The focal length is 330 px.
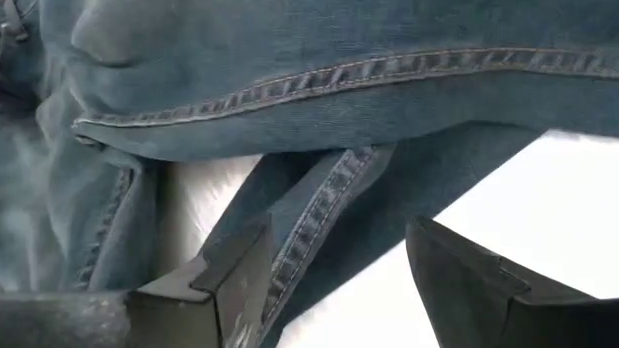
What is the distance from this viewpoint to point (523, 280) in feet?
0.210

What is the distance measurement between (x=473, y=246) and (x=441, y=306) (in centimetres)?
1.8

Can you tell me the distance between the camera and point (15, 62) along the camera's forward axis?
32.6cm

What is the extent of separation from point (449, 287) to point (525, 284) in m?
0.019

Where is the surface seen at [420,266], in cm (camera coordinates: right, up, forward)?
(3.2, -2.7, 9.4)

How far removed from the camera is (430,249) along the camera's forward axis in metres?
0.088

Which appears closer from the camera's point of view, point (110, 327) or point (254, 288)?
point (110, 327)

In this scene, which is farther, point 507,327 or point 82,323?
point 507,327

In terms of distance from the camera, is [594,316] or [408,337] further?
[408,337]

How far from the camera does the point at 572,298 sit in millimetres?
58

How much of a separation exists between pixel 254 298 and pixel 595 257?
0.159m

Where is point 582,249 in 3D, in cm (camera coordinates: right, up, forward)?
(12.7, -3.5, 15.0)

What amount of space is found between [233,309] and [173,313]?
25 millimetres

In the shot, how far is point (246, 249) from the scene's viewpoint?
2.98 inches

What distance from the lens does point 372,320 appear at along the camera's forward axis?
186 mm

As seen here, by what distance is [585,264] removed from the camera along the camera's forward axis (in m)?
0.149

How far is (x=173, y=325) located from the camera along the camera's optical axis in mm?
44

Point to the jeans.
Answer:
(317, 222)
